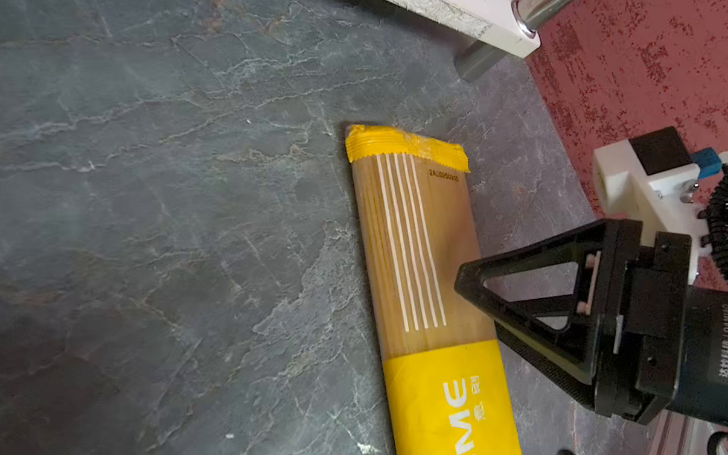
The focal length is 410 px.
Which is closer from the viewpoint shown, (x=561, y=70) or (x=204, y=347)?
(x=204, y=347)

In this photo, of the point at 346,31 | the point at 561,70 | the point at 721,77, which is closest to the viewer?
the point at 346,31

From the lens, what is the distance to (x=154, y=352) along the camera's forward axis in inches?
6.39

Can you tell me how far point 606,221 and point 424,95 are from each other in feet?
0.62

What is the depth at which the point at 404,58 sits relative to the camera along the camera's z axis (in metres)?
0.32

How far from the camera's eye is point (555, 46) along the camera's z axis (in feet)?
1.62

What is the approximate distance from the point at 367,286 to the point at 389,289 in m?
0.02

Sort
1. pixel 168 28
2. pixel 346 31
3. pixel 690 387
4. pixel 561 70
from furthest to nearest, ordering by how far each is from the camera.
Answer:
pixel 561 70 > pixel 346 31 > pixel 168 28 > pixel 690 387

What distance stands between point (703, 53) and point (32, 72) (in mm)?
535

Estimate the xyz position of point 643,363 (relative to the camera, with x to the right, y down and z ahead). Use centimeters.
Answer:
(10.7, 4.9, 13.9)

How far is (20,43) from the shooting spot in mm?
176

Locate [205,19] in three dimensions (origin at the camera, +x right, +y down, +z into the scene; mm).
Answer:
(-77, -98, 226)

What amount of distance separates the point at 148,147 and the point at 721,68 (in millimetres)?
511

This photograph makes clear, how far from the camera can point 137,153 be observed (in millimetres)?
185

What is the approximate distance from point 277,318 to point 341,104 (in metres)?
0.13

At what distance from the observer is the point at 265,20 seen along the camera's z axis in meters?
0.25

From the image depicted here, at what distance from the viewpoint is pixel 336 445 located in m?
0.19

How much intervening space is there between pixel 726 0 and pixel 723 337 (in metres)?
0.40

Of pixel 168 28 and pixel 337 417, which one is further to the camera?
pixel 168 28

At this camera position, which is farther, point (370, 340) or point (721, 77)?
point (721, 77)

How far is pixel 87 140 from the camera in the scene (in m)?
0.18

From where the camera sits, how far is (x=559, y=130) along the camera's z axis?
1.687ft

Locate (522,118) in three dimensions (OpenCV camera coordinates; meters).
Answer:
(0.166, -0.105, 0.406)
